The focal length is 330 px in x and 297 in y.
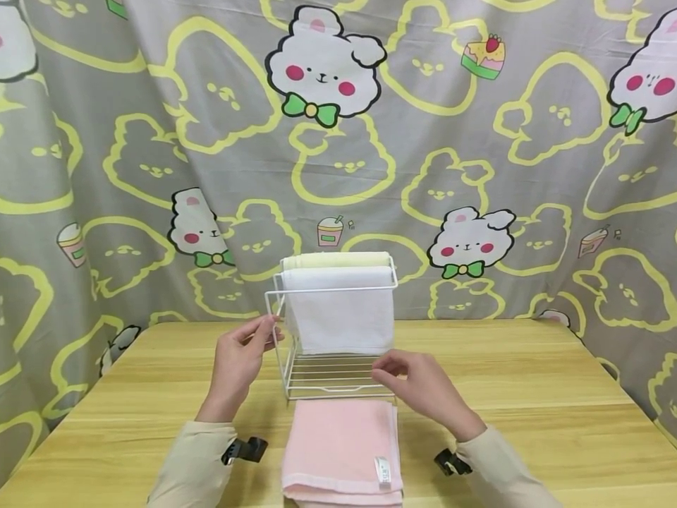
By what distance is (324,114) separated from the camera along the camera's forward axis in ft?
2.02

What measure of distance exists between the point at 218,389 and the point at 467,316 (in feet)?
1.94

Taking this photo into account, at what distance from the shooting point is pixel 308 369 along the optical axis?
664mm

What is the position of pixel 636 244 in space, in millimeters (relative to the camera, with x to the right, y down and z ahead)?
(546, -19, 534)

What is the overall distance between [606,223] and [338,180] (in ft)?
1.77

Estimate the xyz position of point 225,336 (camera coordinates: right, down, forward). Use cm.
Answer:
(-15.4, 12.7, 48.1)

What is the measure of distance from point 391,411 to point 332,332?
0.585 feet

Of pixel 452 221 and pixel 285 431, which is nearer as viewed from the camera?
pixel 285 431

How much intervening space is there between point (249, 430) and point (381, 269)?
0.36 metres

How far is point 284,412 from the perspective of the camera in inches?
22.88

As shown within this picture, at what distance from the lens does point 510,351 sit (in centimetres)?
68.3

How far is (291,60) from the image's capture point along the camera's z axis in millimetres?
568

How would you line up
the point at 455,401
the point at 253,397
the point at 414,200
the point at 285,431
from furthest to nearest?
the point at 414,200, the point at 253,397, the point at 285,431, the point at 455,401

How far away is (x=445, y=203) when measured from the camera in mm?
684

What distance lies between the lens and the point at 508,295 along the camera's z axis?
757 mm

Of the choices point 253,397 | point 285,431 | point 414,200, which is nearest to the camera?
point 285,431

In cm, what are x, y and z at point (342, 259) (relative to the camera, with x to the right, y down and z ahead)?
(0.7, 0.9, 55.7)

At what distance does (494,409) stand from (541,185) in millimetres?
507

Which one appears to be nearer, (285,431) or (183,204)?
(285,431)

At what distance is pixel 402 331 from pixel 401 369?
307mm

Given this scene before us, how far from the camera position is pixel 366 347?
22.41 inches

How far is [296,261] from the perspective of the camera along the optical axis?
57.0 centimetres

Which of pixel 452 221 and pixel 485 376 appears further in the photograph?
pixel 452 221
